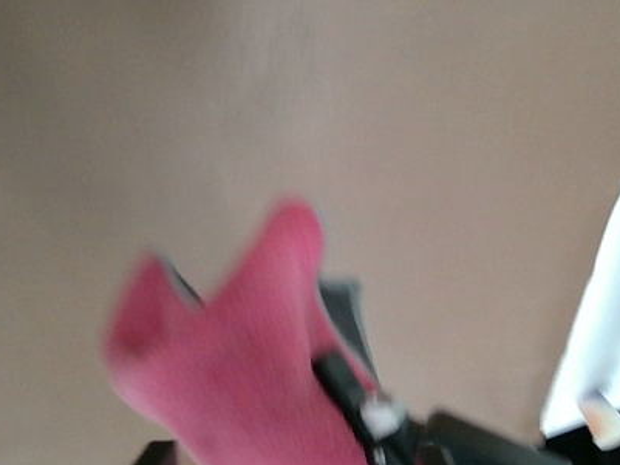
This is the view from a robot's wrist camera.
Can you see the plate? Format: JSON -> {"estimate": false}
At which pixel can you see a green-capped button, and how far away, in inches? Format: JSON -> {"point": null, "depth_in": null}
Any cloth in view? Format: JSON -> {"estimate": true}
